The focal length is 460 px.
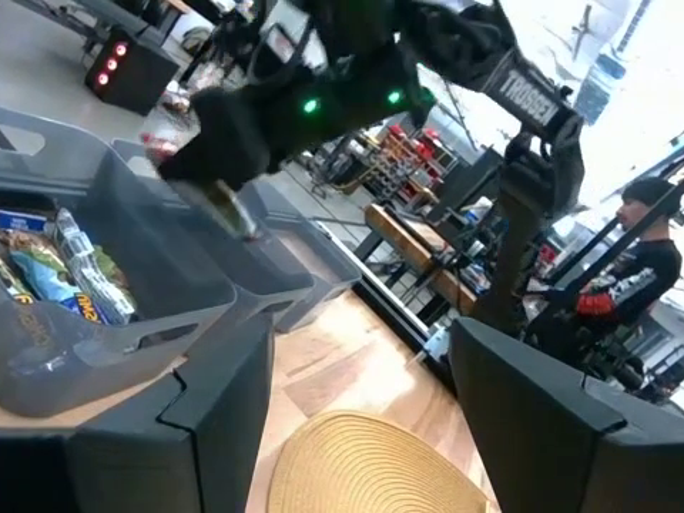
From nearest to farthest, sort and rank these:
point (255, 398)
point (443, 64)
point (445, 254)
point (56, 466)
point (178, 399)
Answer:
point (56, 466) < point (178, 399) < point (255, 398) < point (443, 64) < point (445, 254)

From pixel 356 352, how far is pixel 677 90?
4305 millimetres

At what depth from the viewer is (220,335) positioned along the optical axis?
37.7cm

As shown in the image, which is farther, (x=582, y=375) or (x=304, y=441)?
(x=304, y=441)

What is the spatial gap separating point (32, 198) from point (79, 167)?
0.139ft

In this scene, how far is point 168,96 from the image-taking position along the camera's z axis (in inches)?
138.92

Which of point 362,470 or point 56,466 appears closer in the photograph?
point 56,466

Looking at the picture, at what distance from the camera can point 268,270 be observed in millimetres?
475

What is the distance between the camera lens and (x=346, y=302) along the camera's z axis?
2.398 feet

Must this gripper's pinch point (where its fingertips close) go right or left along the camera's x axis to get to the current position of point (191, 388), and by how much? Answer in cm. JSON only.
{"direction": "left", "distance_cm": 3.0}

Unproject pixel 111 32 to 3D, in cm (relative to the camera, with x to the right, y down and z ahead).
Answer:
(-151.0, -147.2, 297.0)

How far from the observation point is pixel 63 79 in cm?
296.6

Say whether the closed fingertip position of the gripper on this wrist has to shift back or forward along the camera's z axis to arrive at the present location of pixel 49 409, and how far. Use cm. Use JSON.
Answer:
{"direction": "forward", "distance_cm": 13.3}

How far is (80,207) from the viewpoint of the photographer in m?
0.38

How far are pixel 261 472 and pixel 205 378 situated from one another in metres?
0.29

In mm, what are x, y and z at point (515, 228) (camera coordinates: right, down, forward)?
(220, -35, 592)

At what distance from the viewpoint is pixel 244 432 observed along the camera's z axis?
0.264ft

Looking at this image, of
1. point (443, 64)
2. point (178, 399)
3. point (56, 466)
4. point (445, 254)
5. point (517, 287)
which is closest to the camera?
point (56, 466)

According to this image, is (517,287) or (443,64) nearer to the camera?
(443,64)

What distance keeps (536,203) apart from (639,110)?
4195mm

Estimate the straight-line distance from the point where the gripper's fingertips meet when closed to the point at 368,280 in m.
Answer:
0.76

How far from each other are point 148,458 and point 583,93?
4.66 metres

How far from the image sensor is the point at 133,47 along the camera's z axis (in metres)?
2.94

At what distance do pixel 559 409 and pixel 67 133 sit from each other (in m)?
0.39

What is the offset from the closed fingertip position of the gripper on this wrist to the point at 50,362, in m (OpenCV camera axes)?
(-0.154, 0.034, 0.117)

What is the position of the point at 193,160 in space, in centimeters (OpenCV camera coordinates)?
(-10.7, -6.9, 32.7)

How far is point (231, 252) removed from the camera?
1.605 feet
